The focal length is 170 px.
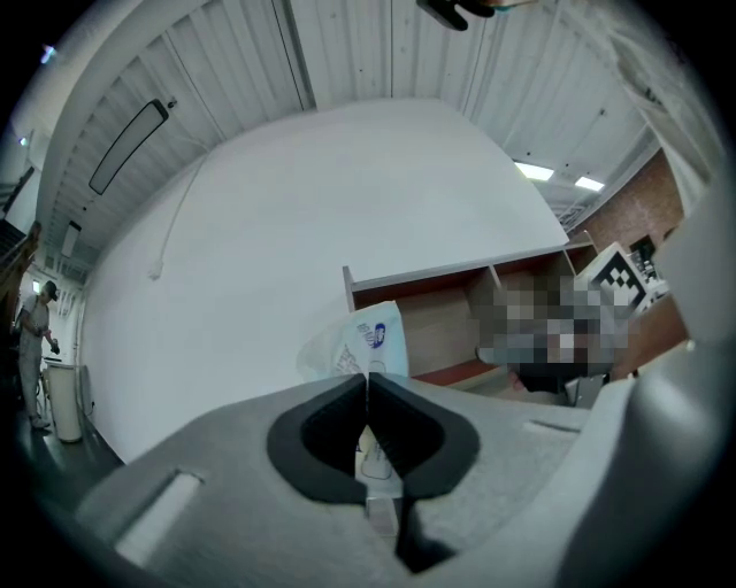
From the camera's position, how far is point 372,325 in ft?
0.402

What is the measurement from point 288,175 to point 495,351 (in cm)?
90.1

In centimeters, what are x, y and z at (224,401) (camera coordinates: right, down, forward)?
(-43.4, 33.0, 38.2)

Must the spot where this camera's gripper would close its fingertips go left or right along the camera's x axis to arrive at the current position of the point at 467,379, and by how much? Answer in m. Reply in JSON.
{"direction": "right", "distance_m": 0.172}

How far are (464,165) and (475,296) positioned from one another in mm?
640

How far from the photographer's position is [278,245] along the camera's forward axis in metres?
0.525

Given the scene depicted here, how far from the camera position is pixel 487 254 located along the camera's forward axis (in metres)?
0.485

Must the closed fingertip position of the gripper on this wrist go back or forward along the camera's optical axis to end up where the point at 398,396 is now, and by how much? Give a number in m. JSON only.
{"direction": "back", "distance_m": 0.034}

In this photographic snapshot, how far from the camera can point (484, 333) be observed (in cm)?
38.4

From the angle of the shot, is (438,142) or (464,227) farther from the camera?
(438,142)

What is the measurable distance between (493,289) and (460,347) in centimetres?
17.0

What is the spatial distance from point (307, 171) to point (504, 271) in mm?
820

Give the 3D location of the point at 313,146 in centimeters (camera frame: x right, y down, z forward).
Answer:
(-28.1, -74.5, 70.5)

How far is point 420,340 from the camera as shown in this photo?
0.419 m

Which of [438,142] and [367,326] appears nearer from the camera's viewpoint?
[367,326]

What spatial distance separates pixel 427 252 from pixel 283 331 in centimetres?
46.9

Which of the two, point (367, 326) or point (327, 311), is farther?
point (327, 311)

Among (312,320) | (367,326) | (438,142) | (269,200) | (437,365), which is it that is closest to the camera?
(367,326)

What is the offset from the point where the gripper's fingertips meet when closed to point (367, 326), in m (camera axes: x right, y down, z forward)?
(-0.009, -0.029, 0.012)

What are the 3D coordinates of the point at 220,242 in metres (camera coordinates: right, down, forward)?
(-0.588, -0.197, 0.551)

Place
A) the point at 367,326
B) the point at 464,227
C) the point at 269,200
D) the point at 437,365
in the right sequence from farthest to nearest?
the point at 269,200
the point at 464,227
the point at 437,365
the point at 367,326

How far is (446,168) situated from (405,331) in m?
0.702

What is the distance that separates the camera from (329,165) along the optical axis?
63.8 cm

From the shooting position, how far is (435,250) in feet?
1.620

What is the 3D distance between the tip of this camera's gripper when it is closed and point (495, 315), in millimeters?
358

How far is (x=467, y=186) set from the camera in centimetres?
57.8

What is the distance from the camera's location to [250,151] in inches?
30.13
